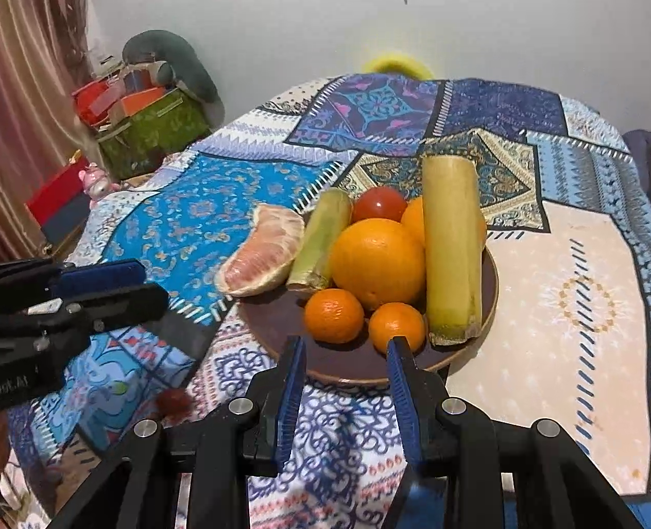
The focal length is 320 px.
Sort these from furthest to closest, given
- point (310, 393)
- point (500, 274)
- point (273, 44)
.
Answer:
1. point (273, 44)
2. point (500, 274)
3. point (310, 393)

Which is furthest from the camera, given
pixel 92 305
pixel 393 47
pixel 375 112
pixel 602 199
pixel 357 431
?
pixel 393 47

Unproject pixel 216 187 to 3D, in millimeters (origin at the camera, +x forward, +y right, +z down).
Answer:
(392, -143, -101)

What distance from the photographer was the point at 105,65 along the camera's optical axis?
1247 millimetres

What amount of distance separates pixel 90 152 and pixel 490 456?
1.837 meters

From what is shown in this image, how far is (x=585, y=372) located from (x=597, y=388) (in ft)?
0.049

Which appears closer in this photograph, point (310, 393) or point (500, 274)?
point (310, 393)

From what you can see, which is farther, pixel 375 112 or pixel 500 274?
pixel 375 112

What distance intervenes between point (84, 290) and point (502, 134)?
18.27 inches

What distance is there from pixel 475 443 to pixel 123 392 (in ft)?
0.858

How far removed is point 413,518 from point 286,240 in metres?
0.211

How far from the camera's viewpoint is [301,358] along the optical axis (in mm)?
107

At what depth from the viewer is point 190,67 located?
1.200m

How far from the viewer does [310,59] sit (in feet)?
3.801

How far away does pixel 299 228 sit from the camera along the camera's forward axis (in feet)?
0.859

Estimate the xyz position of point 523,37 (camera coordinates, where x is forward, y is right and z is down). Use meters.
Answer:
(0.774, 0.711, -0.847)

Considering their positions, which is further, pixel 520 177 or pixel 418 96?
pixel 418 96

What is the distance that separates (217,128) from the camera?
1.559 meters

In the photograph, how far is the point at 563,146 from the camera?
0.318 meters

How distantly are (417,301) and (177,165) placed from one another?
17.56 inches

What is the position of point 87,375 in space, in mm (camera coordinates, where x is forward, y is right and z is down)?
(214, -215, 98)

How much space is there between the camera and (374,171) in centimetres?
37.8

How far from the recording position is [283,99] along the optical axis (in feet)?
1.645
